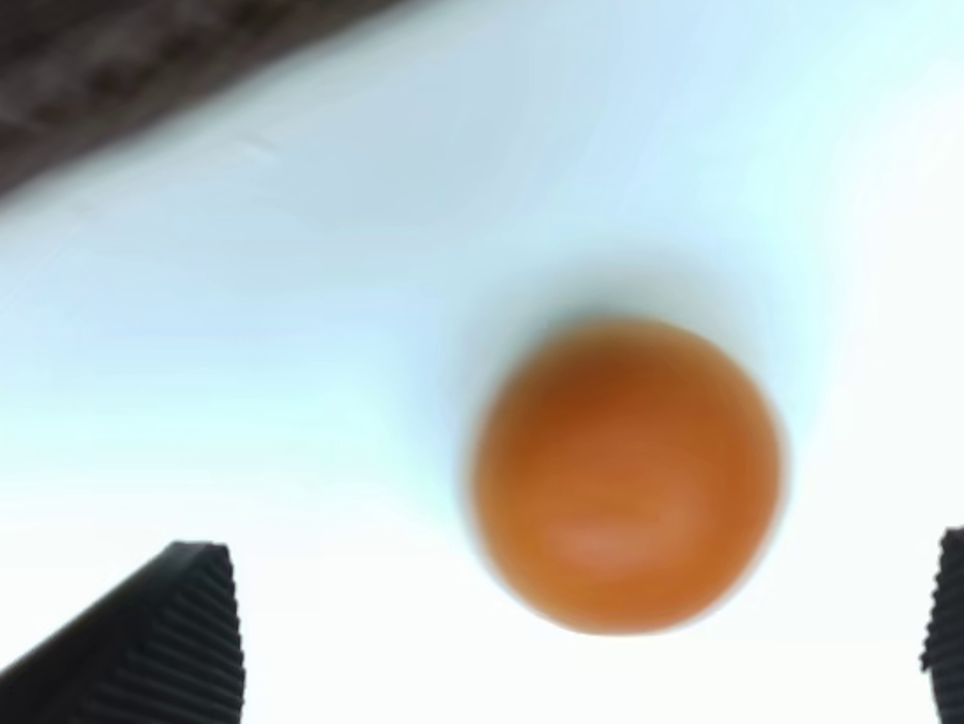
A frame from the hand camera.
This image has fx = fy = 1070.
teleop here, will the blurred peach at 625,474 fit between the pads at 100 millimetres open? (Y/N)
Y
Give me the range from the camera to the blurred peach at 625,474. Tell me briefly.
220 millimetres, roughly.
